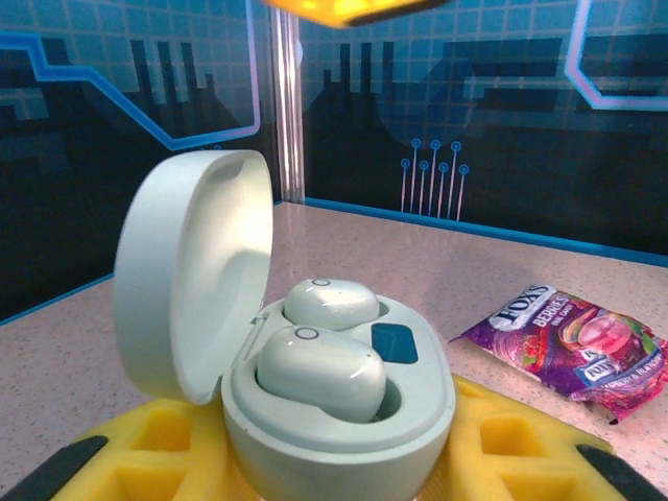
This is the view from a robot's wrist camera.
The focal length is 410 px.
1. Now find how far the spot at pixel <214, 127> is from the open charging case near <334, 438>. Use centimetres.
approx. 72.4 centimeters
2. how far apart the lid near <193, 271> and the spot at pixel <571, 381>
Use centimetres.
approx. 34.5 centimeters
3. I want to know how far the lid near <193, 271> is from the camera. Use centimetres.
approx. 7.2 centimeters
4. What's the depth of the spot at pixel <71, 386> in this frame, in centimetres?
approx. 35.4 centimeters
